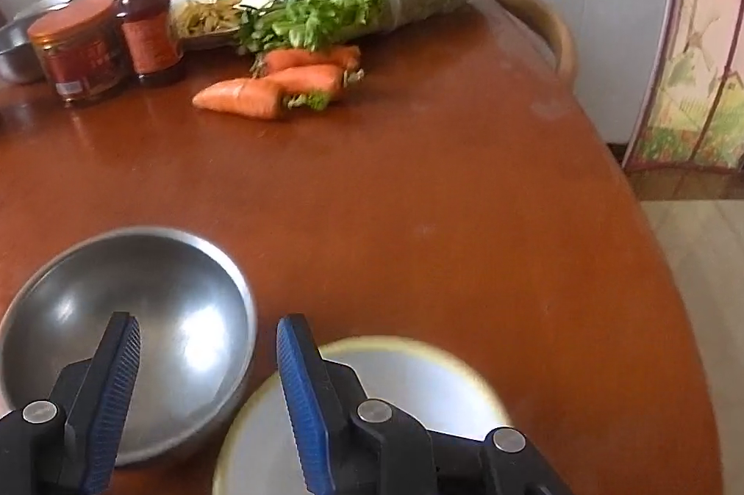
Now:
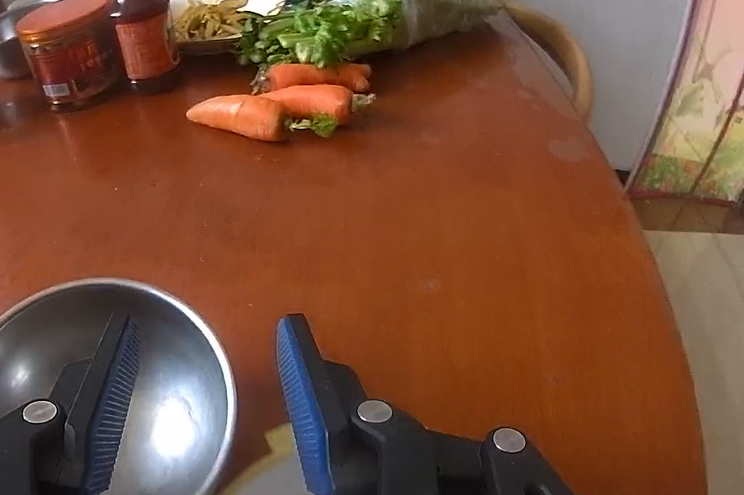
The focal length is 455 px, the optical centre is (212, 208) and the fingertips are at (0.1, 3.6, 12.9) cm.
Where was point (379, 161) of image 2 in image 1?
[374, 131]
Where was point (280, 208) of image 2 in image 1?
[284, 175]
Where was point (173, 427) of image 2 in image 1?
[198, 347]
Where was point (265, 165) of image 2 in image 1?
[268, 140]
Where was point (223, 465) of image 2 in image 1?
[251, 372]
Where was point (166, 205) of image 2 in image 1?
[180, 181]
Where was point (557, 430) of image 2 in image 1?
[557, 354]
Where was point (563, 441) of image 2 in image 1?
[564, 363]
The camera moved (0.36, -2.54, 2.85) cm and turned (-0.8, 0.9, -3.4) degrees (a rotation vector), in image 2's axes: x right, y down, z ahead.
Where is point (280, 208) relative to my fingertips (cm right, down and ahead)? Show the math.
In image 1: (284, 175)
Lens distortion: small
Corrected for the turn = (284, 175) rotated by (0.8, -0.9, 3.4) degrees = (279, 173)
Disparity in y = 173 - 208 = -35 px
Pixels from centre = 173 - 208 = -35 px
Depth = (focal length · move down - pixels from centre · move ahead) / disparity = (455 · (-2.54) - (-35) · 2.85) / (-35) = (-1155.7 - (-99.75)) / (-35) = -1055.95 / (-35) = 30.2 cm
Right of the camera = (x - centre x) · depth / focal length = (280 - 212) · 30.2 / 455 = 4.5 cm
Down from the camera = (y - centre y) · depth / focal length = (208 - 208) · 30.2 / 455 = 0.0 cm
Offset = (right, down, depth) - fingertips = (4.5, 0.0, 30.2) - (0.1, 3.6, 12.9) = (4.4, -3.6, 17.3) cm
Would closing now pinch that exact spot? no
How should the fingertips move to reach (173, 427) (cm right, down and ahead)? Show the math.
In image 1: (198, 347)
Lens distortion: too large to triangulate
Depth by eye ≈ 16.9 cm
Right of the camera ≈ -1.6 cm
Down from the camera ≈ 8.9 cm
Offset = (right, down, depth) - fingertips = (-1.6, 8.9, 16.9) - (0.1, 3.6, 12.9) = (-1.7, 5.3, 4.0) cm
Would closing now pinch that exact spot? no
